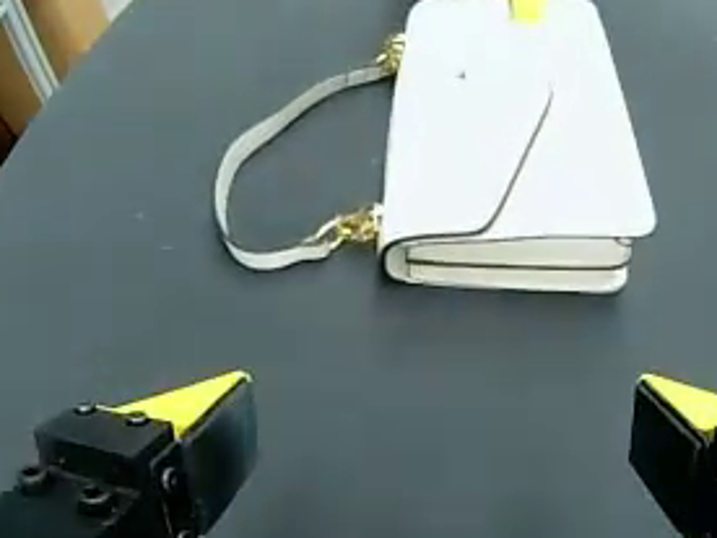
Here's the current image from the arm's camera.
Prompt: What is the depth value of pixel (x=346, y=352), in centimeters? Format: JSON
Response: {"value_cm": 28.4}

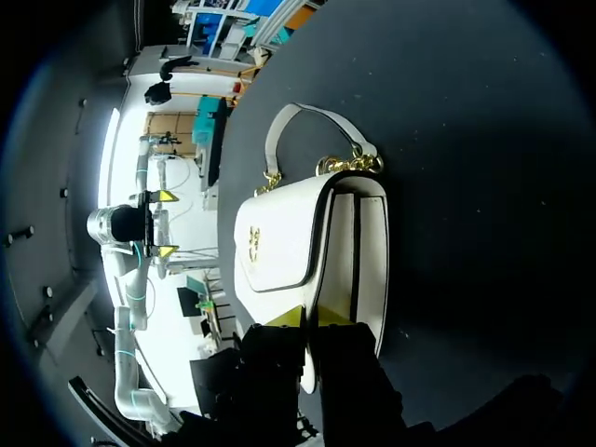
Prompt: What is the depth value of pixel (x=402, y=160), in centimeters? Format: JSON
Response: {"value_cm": 11.1}

